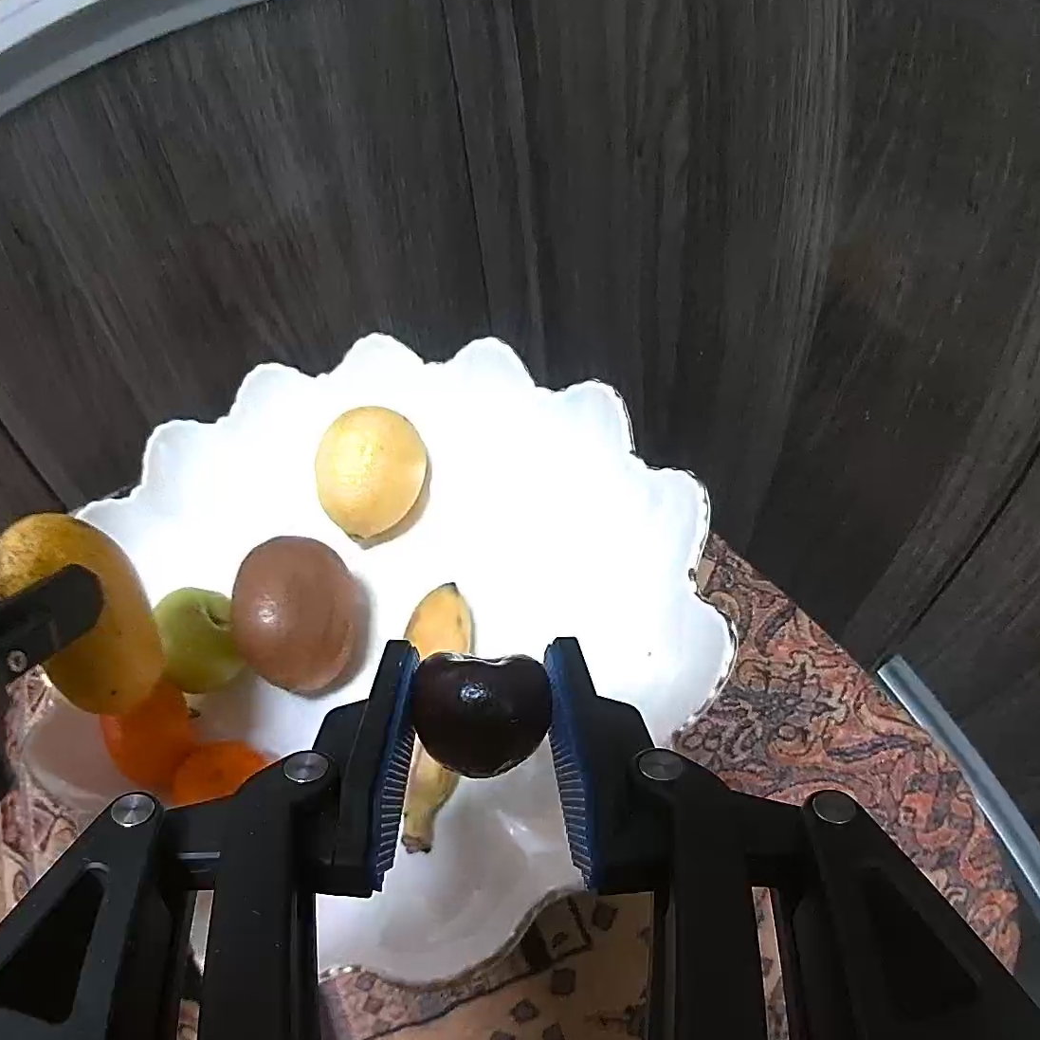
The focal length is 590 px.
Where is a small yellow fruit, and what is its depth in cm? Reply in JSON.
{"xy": [374, 459], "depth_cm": 26.0}
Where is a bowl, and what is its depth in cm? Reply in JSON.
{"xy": [553, 527], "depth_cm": 25.6}
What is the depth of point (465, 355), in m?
0.278
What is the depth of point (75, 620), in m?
0.120
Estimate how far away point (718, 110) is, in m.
0.206
